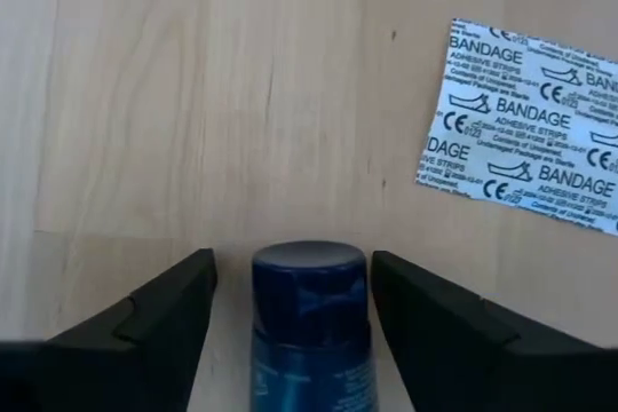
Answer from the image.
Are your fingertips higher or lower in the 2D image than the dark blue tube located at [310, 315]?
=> higher
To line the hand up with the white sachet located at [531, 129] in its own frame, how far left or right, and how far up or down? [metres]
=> right: 0.072 metres, up: 0.037 metres
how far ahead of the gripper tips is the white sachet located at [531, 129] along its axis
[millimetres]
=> 18 millimetres
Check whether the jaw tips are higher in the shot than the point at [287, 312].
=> yes
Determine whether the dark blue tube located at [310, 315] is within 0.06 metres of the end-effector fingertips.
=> yes
